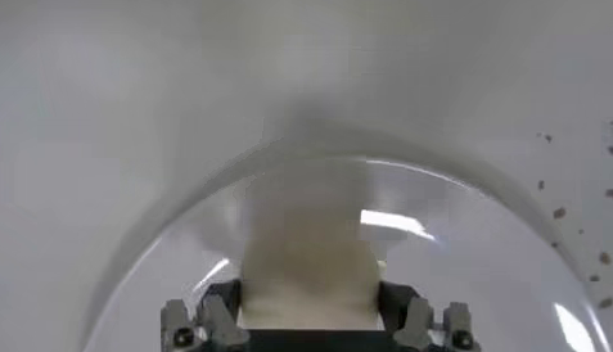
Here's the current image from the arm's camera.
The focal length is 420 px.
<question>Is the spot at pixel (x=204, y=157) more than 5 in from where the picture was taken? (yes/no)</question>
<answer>yes</answer>
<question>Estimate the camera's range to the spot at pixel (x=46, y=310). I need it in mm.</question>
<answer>251 mm</answer>
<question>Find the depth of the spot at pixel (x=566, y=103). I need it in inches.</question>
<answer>11.4 in</answer>
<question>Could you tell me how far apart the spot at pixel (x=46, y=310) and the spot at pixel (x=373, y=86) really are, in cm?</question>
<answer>25.1 cm</answer>
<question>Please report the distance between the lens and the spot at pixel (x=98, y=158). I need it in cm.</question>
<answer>26.3 cm</answer>
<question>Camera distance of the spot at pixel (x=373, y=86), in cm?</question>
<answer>28.1 cm</answer>
